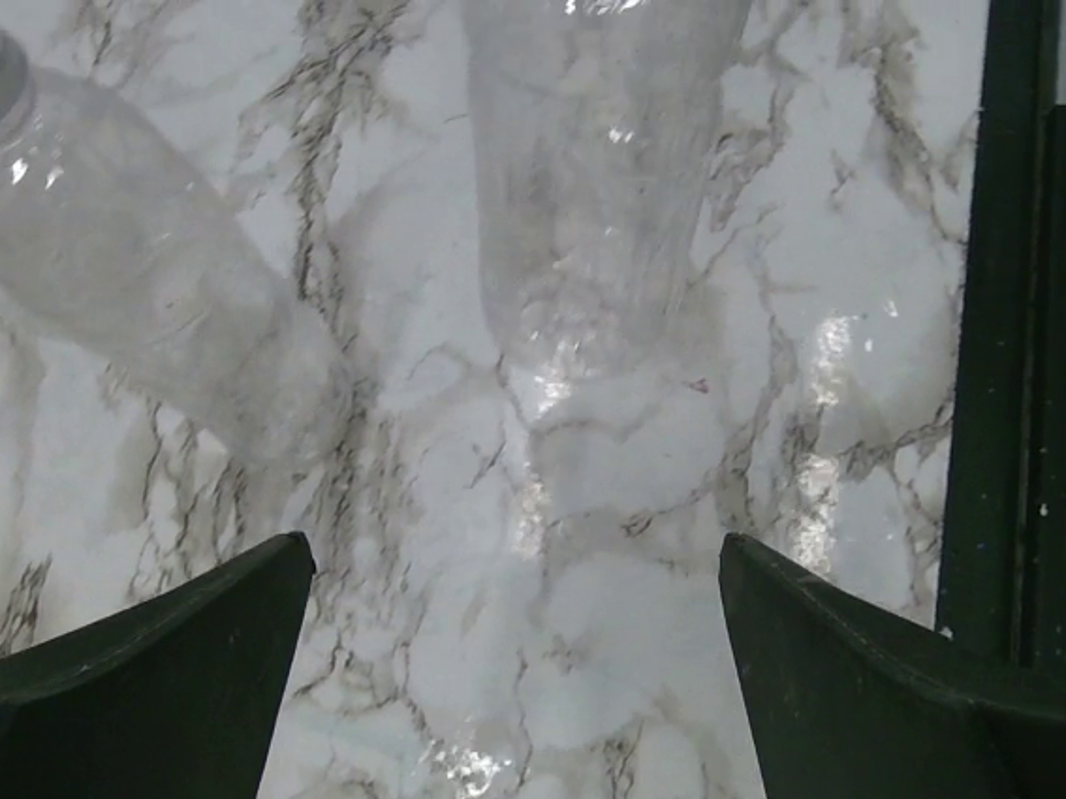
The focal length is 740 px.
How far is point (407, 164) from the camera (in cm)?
37.4
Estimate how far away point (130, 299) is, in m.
0.20
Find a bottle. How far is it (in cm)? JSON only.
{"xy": [109, 245], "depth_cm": 18.4}
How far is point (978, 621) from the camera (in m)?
0.30
